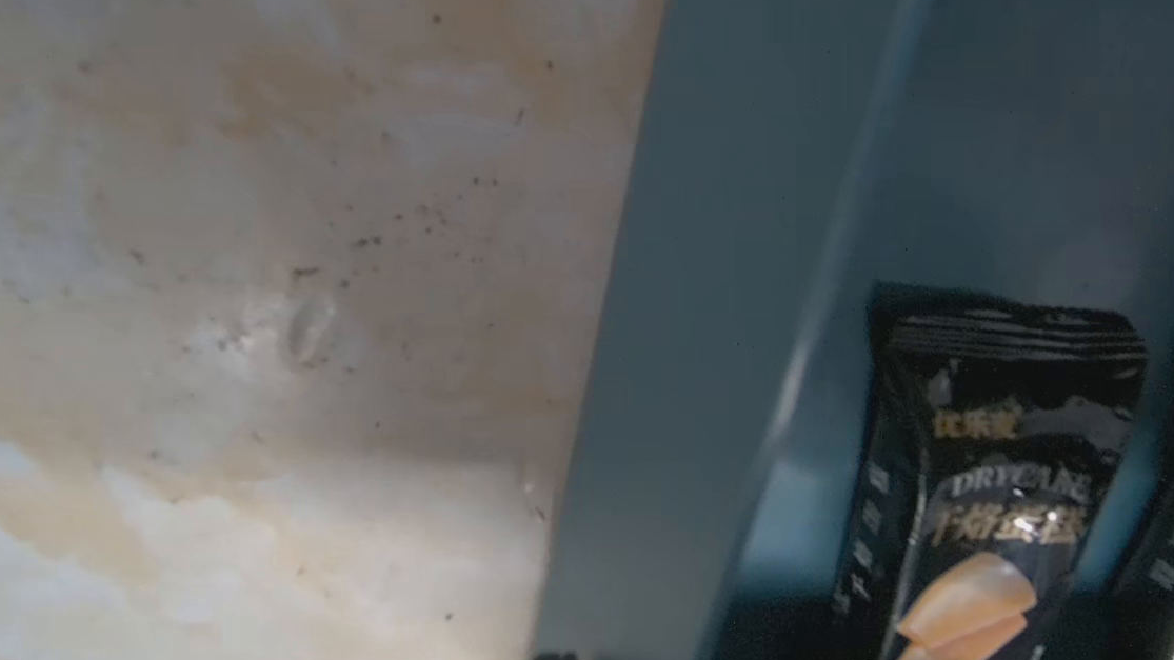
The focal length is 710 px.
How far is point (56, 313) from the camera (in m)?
0.098
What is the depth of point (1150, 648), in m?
0.142
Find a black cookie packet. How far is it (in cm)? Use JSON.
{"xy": [1006, 383], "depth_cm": 11.5}
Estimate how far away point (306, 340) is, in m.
0.107
